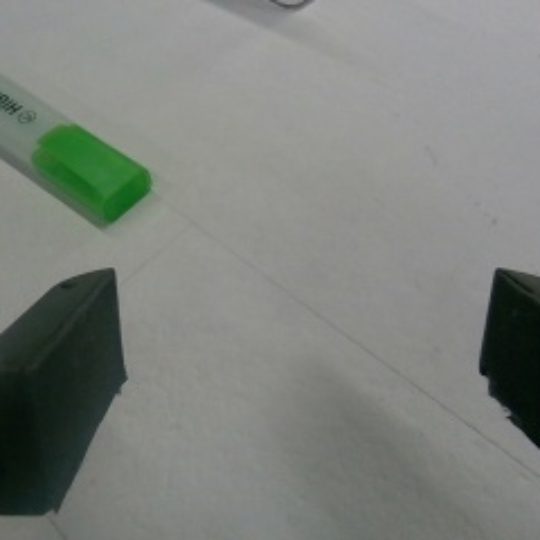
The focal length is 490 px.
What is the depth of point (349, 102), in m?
0.211
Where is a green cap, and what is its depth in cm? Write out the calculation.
Pixel: (93, 172)
Edges: (46, 135), (133, 203)
Span in pixels = sqrt((133 - 46)^2 + (203 - 135)^2) = 110 px
Actual span ≈ 4.3 cm
Distance from the camera = focal length * actual span / span in pixels = 490 * 4.3 / 110 = 19.2 cm
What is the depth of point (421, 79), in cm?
21.8
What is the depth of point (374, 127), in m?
0.203
